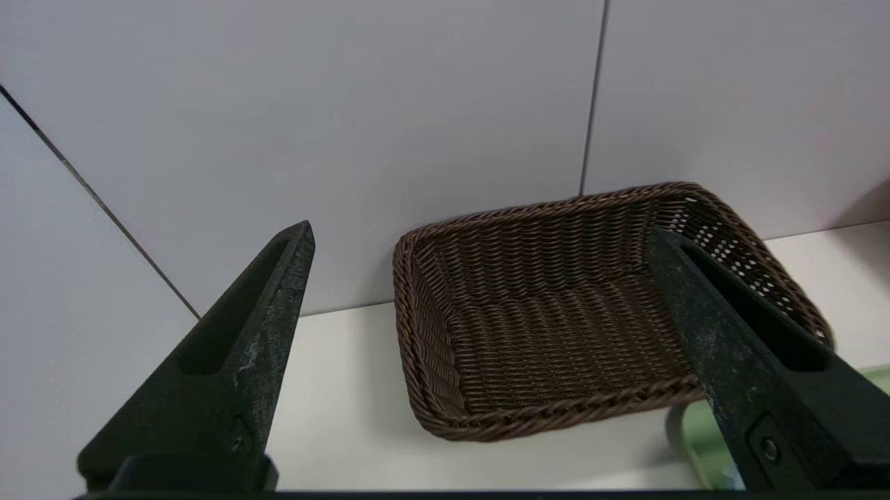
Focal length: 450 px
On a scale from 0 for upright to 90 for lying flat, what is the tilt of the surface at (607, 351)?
89 degrees.
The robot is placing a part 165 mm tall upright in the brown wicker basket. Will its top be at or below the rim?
Nope.
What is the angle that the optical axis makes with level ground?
45 degrees.
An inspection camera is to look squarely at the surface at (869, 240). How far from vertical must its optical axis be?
0 degrees.
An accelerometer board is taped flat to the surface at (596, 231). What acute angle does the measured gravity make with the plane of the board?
7 degrees.
